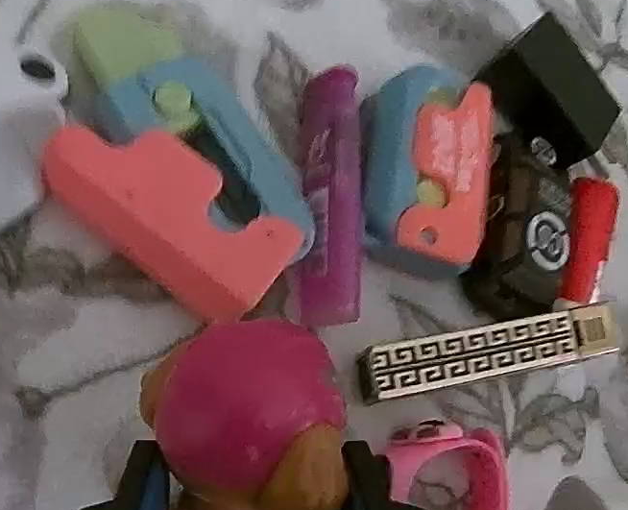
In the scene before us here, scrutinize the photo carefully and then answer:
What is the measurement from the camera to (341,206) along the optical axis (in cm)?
16.8

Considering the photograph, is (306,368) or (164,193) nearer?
(306,368)

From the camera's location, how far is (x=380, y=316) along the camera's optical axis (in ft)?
0.590

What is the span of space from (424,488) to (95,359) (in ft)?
0.345

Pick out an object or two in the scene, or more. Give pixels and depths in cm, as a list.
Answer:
- red tube (590, 233): 19.4 cm
- black box (546, 89): 20.0 cm
- toy pup figurine (249, 416): 10.1 cm
- purple tube (330, 195): 16.9 cm
- pink watch (479, 473): 17.2 cm

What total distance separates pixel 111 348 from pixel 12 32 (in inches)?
4.30

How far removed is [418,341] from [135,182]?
0.086 meters

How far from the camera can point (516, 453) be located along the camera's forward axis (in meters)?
0.184

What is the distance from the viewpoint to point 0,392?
136 millimetres

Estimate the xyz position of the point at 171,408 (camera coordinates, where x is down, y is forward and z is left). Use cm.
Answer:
(2.9, 10.6, 2.7)

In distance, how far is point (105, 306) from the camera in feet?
0.501

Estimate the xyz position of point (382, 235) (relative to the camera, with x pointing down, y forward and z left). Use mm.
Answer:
(-6, 171, -20)

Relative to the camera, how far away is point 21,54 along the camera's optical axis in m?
0.125

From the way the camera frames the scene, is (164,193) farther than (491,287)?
No

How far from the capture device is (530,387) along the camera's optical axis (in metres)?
0.192

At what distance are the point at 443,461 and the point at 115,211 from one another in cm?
12.2

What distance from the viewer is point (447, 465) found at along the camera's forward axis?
0.174m

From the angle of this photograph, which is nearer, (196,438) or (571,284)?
(196,438)
